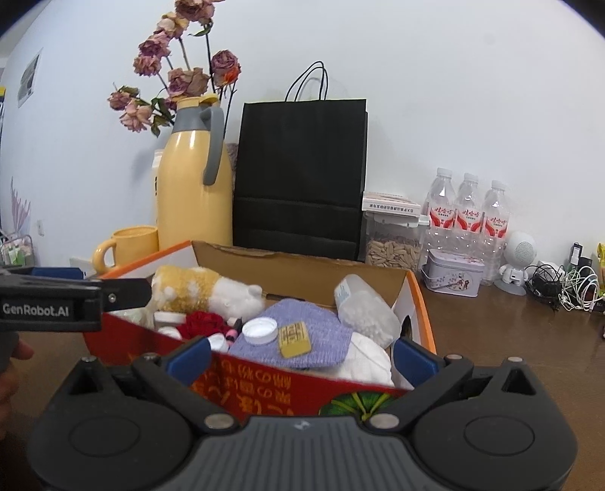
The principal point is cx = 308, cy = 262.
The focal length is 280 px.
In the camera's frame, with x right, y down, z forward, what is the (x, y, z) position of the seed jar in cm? [15.8, -5.3, 47.4]
